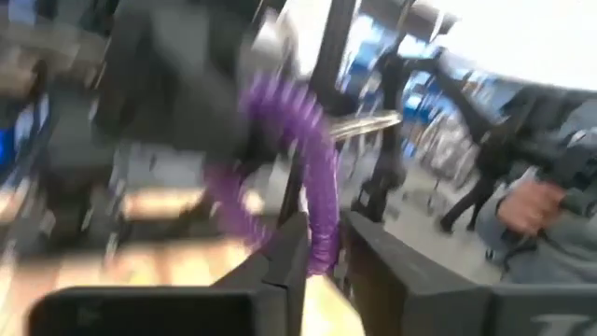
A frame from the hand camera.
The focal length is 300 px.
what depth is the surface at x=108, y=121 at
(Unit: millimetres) 115
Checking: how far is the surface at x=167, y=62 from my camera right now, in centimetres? 10.7
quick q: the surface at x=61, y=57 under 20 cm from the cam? Yes
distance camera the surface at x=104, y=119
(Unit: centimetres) 11.5
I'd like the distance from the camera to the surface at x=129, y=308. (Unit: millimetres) 35
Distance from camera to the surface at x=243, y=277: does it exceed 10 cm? No
